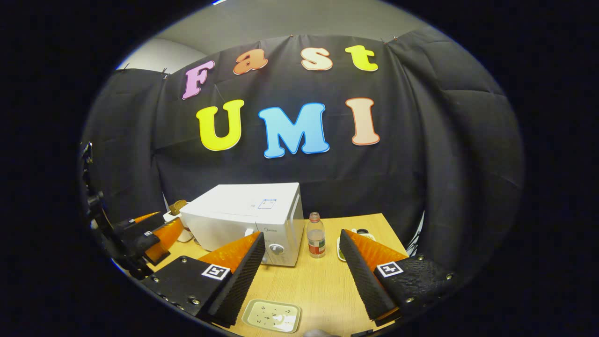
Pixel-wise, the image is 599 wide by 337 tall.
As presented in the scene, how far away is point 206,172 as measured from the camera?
32.04 inches

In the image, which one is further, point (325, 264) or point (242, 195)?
point (242, 195)

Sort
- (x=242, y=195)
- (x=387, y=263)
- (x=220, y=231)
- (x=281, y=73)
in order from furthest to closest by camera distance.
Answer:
(x=281, y=73), (x=242, y=195), (x=220, y=231), (x=387, y=263)

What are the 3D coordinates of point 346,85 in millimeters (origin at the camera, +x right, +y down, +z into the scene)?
(261, -552, 688)

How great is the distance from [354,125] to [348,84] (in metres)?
0.283

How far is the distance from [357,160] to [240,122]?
68.8 cm

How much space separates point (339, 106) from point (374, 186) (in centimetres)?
54.3

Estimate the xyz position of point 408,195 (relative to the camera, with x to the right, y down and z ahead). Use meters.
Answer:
(0.688, 0.171, 0.767)

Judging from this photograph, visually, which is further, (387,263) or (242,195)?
(242,195)

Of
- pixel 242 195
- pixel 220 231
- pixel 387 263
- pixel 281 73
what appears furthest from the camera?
pixel 281 73

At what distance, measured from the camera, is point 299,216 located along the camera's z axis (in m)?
0.567

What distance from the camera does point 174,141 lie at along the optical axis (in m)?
0.715

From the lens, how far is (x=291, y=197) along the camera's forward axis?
1.640 feet

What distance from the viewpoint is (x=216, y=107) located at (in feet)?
2.372

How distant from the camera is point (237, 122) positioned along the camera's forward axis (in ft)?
2.458

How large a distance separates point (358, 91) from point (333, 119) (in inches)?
9.91

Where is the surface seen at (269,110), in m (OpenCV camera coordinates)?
(-0.167, -0.377, 0.738)

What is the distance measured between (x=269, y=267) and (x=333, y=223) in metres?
0.383

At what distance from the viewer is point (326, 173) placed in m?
0.794

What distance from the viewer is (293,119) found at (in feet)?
2.450

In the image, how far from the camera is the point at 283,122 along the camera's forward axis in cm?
75.3

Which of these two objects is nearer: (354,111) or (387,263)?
(387,263)

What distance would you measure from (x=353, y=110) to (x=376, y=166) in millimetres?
372
